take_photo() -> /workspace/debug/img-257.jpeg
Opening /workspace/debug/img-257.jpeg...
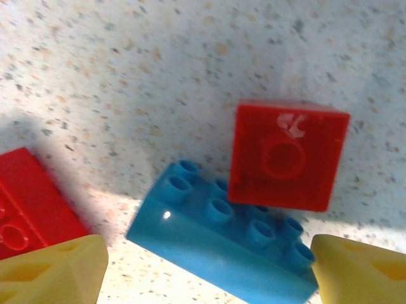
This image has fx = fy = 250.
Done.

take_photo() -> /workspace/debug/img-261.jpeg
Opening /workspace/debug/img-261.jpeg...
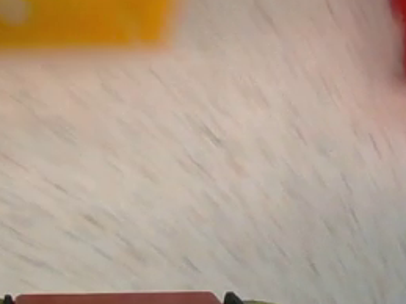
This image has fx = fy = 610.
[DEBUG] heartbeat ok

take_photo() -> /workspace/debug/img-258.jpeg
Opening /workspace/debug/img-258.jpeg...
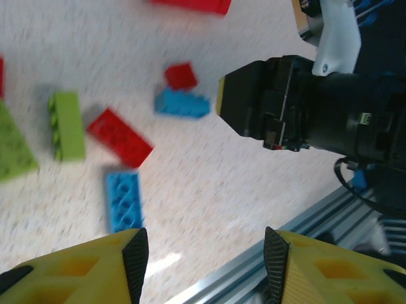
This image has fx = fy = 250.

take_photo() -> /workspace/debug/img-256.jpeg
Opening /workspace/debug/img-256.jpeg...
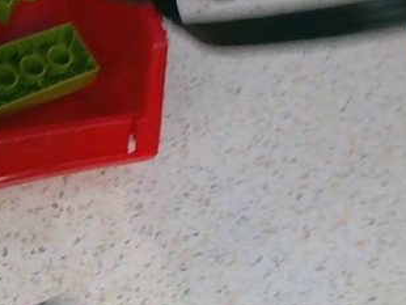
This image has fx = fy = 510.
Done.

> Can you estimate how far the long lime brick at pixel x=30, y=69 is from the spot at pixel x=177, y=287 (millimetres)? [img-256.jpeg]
144
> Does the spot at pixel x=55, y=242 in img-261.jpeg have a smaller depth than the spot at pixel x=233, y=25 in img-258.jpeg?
Yes.
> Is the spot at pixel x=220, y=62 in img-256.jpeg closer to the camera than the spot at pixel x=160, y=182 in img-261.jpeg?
No.
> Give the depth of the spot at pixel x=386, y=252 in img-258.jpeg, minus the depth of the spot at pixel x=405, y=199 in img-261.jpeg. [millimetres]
290
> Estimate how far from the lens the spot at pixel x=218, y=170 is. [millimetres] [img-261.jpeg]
252
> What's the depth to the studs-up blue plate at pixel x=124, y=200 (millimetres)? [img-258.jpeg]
246
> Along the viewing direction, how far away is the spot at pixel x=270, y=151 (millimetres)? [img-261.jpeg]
261
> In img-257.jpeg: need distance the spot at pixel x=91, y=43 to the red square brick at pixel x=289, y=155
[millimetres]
84
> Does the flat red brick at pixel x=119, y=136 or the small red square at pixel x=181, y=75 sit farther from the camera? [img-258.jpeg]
small red square
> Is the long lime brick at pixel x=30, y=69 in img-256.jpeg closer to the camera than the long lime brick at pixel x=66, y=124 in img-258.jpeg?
No.
